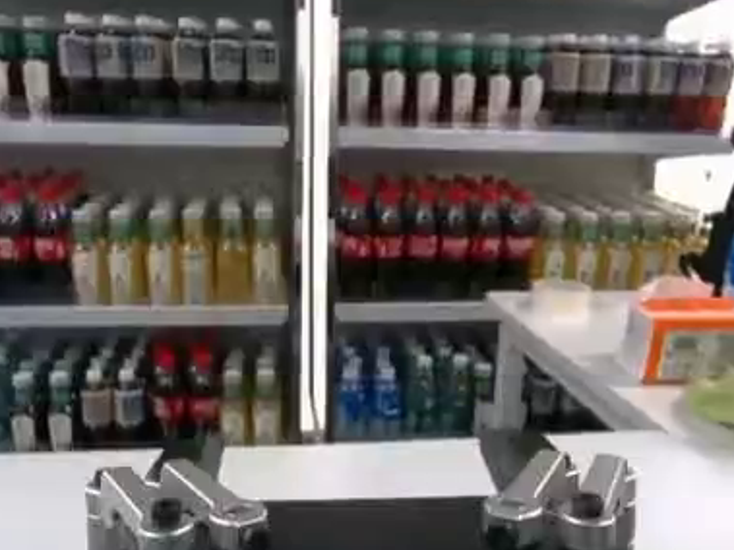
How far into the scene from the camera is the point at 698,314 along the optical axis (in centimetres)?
78.9

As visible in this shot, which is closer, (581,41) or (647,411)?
(647,411)

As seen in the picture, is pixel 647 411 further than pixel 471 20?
No

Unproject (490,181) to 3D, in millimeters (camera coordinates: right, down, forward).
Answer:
(301, -227, 1598)

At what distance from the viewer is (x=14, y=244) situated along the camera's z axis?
1231 millimetres

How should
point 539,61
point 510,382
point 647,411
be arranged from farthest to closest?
point 539,61
point 510,382
point 647,411

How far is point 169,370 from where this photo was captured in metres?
1.317

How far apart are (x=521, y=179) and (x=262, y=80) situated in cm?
75.4

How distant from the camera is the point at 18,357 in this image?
139.3cm

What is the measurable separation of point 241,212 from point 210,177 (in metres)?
0.345

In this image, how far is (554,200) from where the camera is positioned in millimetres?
1558

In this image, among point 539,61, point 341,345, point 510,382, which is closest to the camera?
point 510,382

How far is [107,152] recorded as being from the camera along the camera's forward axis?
5.051 feet

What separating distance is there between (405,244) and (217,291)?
405 millimetres

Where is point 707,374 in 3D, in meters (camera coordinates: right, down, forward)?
(0.419, 0.123, 0.797)

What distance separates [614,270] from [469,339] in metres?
0.360

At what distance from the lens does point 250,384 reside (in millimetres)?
1388

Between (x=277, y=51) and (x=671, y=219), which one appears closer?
(x=277, y=51)

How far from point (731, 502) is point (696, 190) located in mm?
1308

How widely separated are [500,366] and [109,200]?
887mm

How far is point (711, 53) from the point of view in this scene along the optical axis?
1.410 meters

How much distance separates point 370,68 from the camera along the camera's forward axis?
1.331 meters

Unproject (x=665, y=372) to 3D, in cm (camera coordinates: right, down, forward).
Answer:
(36.6, 12.1, 79.6)
